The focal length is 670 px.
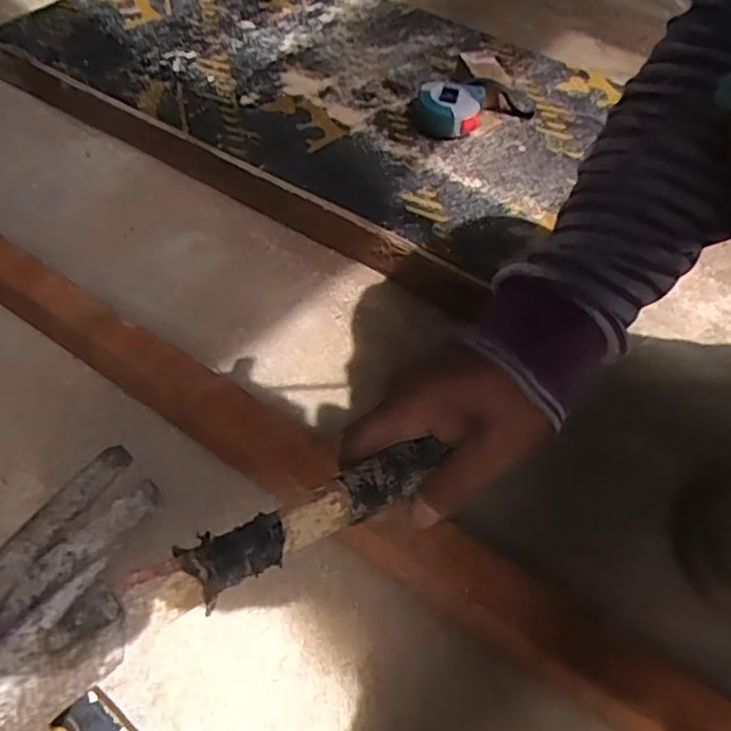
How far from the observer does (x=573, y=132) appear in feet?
2.498

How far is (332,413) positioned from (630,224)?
11.98 inches

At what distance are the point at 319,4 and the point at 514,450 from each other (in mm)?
809

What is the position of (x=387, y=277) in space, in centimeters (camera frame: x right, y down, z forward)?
(2.1, -8.7, 66.1)

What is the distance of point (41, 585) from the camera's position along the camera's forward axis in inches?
7.55

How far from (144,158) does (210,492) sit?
0.427 metres

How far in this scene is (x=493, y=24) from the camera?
1024mm

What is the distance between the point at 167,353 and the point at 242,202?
24.4 centimetres

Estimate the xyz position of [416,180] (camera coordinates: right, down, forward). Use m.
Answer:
(0.052, -0.188, 0.683)

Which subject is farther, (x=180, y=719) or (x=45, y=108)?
(x=45, y=108)

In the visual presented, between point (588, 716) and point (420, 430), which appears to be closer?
point (420, 430)

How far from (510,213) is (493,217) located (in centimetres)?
2.0

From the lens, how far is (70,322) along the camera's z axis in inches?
21.39

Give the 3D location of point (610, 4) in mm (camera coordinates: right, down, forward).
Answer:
(399, -589, 1107)

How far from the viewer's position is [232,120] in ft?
2.370

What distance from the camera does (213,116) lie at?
2.365 feet

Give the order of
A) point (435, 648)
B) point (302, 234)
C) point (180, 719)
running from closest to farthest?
point (180, 719) < point (435, 648) < point (302, 234)

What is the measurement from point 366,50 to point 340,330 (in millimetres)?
420

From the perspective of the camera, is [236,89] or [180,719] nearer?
[180,719]

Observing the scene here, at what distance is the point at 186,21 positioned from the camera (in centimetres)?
86.3

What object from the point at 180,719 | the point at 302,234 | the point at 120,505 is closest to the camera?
the point at 120,505

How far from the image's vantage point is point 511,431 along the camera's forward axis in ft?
1.054

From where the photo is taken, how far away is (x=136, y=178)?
2.396 ft
